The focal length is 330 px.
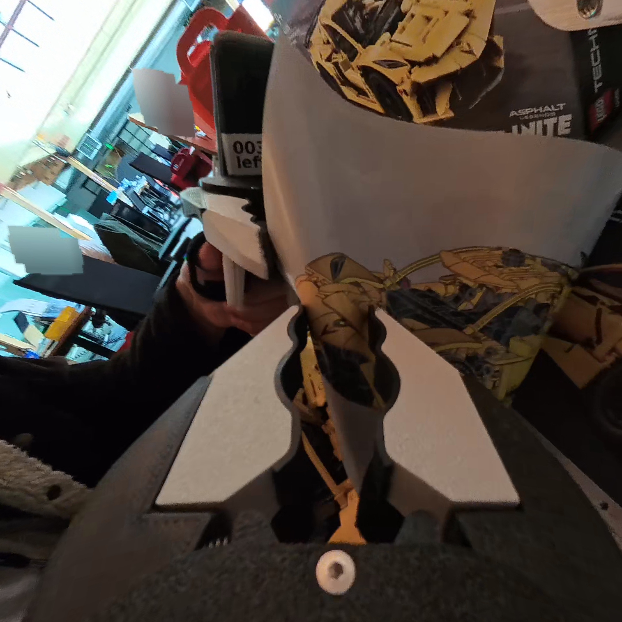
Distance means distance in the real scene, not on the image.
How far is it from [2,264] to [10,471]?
6.747 meters

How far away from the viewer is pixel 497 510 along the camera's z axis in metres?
0.055

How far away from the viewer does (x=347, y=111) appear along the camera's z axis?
0.458ft

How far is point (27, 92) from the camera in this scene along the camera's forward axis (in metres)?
5.301

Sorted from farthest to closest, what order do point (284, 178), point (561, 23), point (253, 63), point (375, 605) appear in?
1. point (253, 63)
2. point (561, 23)
3. point (284, 178)
4. point (375, 605)

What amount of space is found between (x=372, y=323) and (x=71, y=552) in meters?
0.102

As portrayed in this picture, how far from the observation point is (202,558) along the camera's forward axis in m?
0.049

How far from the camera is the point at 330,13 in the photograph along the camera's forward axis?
0.382m

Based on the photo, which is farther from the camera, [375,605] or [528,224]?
[528,224]

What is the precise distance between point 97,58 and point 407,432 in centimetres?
707.8

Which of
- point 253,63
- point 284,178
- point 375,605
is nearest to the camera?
point 375,605

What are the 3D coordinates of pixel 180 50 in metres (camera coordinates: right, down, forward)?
(-0.325, -0.660, 0.970)

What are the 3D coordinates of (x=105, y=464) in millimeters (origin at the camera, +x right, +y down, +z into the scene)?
(-233, 180, 390)

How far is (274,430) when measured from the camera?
0.076 meters

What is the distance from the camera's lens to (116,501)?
0.209ft

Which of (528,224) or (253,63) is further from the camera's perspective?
(253,63)

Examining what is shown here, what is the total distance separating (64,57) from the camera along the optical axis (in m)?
5.288

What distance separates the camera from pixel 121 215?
4.118m

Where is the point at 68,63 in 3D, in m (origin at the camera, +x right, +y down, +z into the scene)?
(-3.280, -3.347, 5.324)

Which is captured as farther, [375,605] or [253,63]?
[253,63]

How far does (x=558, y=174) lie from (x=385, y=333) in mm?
119

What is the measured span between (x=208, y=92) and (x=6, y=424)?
0.950 m

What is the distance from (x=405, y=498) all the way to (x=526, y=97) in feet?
1.065
